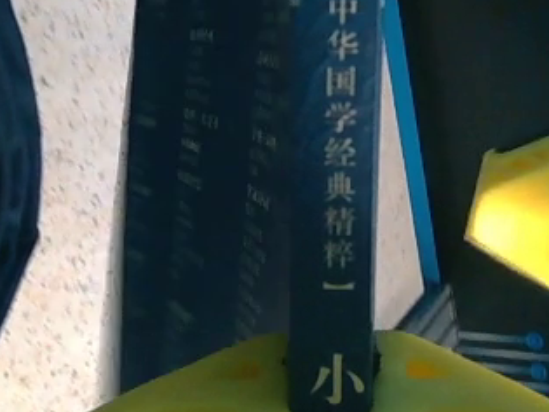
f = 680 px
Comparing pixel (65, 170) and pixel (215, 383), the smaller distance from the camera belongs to pixel (215, 383).
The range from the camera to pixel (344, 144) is 6.3 centimeters.
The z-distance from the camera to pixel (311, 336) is 6.9 centimeters.
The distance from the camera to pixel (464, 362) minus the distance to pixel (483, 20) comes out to -56.6 centimeters.
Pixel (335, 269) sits 6.6 centimeters from the camera.
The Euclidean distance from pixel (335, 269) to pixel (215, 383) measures 2.2 centimeters.
